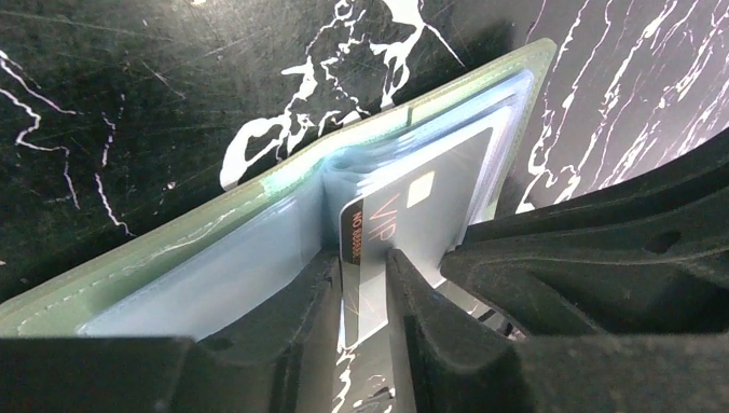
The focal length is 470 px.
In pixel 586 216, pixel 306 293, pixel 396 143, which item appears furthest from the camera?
pixel 586 216

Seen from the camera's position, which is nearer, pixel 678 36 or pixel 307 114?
pixel 307 114

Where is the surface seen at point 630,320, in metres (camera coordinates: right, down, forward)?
(0.084, 0.036, 0.145)

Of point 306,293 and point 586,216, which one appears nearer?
point 306,293

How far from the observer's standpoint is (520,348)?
3.4 cm

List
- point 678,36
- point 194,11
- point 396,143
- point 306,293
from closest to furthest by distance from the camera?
point 194,11, point 306,293, point 396,143, point 678,36

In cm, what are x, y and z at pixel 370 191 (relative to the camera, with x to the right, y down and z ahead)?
(0.2, -0.4, 11.9)

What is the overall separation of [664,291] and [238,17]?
0.135 m

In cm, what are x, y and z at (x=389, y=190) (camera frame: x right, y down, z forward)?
(0.7, -0.4, 12.5)

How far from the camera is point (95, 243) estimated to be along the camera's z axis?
3.74 inches

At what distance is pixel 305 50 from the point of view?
0.323 feet

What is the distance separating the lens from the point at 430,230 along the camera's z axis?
0.158m

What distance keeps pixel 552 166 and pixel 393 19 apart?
0.157m

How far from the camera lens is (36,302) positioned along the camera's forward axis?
91 mm

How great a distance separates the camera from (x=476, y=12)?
0.125 m

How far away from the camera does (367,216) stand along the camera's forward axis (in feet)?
0.411

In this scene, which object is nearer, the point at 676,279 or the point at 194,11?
the point at 194,11

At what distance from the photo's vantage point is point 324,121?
11.5 cm

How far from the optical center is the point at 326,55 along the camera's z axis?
10.3 cm

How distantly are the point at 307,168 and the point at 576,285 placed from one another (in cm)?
9.5

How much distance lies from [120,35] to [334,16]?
4.2 cm

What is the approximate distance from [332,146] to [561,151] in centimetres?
15.3

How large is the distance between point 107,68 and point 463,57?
0.307ft
